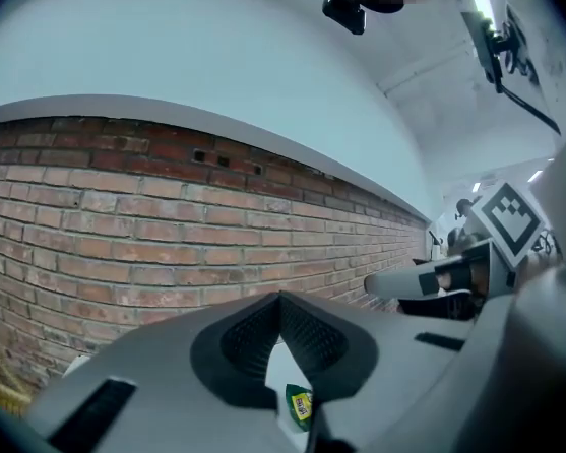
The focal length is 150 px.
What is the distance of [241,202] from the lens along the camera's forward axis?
0.468 metres

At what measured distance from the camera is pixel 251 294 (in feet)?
1.529

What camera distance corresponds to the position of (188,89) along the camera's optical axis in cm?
25.1

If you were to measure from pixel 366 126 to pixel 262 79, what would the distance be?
673 mm

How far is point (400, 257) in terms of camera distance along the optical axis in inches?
49.22

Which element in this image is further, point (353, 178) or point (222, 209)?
point (353, 178)

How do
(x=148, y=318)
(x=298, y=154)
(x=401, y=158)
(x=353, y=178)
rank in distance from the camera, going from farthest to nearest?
(x=401, y=158), (x=353, y=178), (x=298, y=154), (x=148, y=318)

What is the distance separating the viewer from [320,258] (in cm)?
64.1

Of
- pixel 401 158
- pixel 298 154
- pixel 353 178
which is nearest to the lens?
pixel 298 154

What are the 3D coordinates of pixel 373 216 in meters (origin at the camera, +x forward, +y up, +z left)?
(0.945, 0.058, -0.603)

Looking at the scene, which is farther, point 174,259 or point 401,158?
point 401,158

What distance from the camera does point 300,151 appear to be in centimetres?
48.0

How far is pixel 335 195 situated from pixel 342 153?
0.734ft

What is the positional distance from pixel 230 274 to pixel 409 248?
1.832 meters

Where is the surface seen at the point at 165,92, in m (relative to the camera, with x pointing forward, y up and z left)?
(0.222, 0.304, 0.270)

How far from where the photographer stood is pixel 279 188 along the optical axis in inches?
21.65

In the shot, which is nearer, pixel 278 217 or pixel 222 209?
pixel 222 209

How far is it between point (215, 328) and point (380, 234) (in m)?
1.178

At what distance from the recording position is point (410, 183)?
115.7 cm

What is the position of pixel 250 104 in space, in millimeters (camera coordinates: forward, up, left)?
(341, 334, 87)

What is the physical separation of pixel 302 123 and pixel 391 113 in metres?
1.647

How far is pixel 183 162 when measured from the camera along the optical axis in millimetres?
373

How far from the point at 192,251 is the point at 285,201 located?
1.147ft
